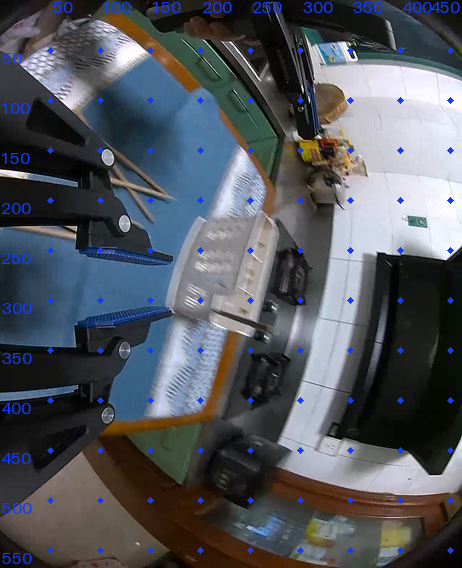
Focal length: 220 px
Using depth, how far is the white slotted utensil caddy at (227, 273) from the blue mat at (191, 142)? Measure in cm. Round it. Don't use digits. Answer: Twenty-eight centimetres.
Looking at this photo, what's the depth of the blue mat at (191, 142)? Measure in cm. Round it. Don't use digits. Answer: Thirty-seven centimetres.
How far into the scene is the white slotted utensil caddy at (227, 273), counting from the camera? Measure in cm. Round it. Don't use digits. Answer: Thirty-three centimetres.
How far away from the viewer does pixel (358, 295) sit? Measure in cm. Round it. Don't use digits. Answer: Ninety-four centimetres.
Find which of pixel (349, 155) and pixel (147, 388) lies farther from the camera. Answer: Pixel (349, 155).
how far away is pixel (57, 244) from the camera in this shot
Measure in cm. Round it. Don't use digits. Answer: Twenty-three centimetres.
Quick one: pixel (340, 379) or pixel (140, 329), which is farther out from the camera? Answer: Pixel (340, 379).
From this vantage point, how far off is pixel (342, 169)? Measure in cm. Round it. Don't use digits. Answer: One hundred five centimetres.
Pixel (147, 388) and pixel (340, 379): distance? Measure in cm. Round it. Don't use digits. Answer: Ninety centimetres.
